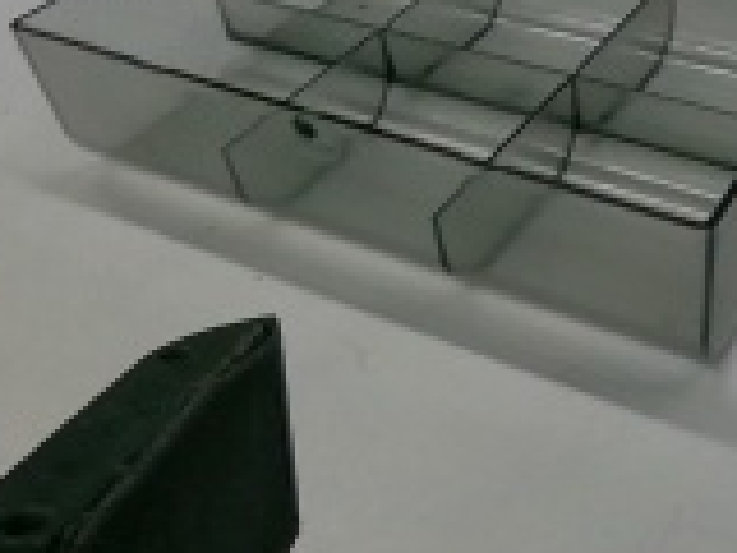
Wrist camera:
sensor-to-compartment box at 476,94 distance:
11.2 inches
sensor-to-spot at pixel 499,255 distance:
8.5 inches
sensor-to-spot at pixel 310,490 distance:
7.8 inches
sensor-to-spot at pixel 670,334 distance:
7.9 inches
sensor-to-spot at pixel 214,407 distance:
3.3 inches
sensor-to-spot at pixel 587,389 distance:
7.9 inches
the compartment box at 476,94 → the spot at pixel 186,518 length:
8.7 inches
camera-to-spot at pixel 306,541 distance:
7.5 inches
